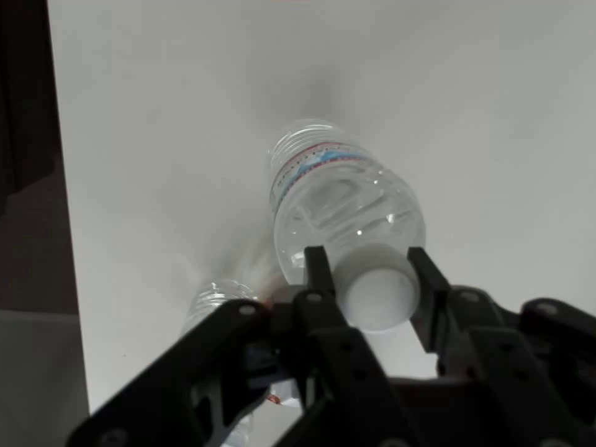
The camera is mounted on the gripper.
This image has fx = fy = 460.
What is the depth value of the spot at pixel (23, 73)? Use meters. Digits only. 0.867
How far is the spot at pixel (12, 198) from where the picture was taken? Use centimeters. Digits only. 119.4
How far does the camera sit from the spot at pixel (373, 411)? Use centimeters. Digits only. 7.6
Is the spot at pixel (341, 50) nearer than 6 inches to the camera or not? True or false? false
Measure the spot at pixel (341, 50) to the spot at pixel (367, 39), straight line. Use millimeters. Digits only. 20
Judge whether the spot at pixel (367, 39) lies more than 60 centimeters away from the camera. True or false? false
